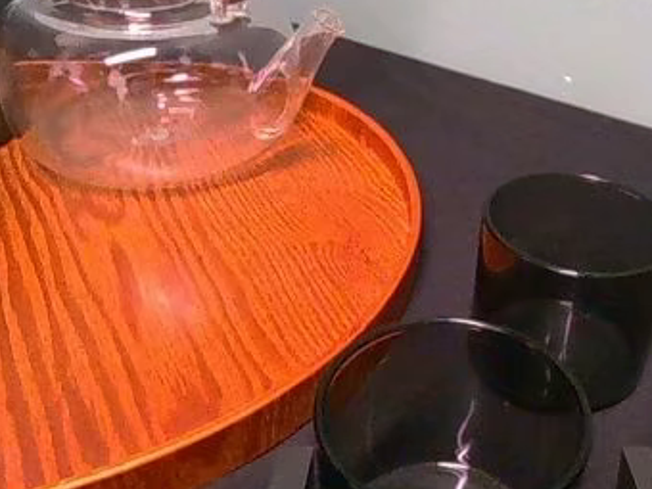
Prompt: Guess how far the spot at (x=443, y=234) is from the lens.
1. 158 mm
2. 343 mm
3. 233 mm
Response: 2.

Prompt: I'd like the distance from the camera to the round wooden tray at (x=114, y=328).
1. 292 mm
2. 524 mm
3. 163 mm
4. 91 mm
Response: 1.

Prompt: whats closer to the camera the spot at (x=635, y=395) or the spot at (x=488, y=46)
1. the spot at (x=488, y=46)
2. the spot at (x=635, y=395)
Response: 2.

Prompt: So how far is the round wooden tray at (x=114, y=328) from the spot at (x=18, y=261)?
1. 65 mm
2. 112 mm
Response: 1.

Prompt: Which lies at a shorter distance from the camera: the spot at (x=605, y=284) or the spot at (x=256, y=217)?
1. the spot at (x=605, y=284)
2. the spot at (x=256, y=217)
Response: 1.

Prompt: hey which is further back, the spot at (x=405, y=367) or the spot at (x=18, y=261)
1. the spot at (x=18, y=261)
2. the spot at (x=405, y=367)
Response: 1.

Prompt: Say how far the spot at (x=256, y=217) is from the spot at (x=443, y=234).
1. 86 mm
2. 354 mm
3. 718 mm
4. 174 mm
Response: 1.

